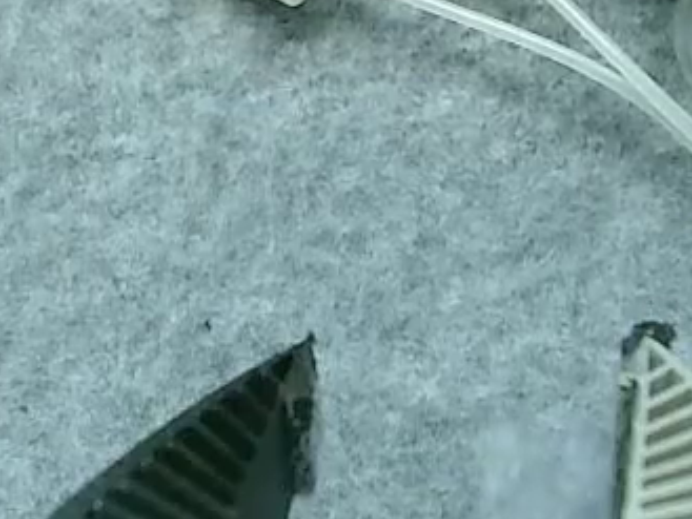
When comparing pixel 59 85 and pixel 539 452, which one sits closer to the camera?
pixel 539 452

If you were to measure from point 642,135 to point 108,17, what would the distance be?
11.3 centimetres

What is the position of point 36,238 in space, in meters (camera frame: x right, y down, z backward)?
(-0.065, -0.004, -0.200)

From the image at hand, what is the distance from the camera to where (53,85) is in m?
0.202

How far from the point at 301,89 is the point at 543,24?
5.0cm

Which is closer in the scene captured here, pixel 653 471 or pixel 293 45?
pixel 653 471

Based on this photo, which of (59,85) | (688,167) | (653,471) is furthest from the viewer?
(59,85)

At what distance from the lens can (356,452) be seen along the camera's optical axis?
18.6 cm

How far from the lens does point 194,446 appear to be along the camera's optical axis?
0.112 meters

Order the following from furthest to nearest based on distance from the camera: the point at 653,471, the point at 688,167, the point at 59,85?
the point at 59,85 > the point at 688,167 > the point at 653,471

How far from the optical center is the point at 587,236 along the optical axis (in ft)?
0.597

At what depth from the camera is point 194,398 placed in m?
0.192

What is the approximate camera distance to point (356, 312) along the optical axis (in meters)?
0.188

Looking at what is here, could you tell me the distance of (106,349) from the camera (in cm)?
19.6

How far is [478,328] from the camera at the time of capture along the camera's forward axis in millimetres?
184

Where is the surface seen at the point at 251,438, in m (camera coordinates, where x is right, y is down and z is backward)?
(-0.011, 0.022, -0.116)

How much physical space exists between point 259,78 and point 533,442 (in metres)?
0.090

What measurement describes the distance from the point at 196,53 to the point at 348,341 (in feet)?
0.223

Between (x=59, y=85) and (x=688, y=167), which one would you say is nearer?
(x=688, y=167)

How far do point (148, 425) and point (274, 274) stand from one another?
0.040 m

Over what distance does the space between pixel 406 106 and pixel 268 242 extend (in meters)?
0.039

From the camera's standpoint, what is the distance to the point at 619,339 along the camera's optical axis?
0.180m

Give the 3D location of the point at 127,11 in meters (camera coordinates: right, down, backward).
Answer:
(-0.046, -0.053, -0.200)
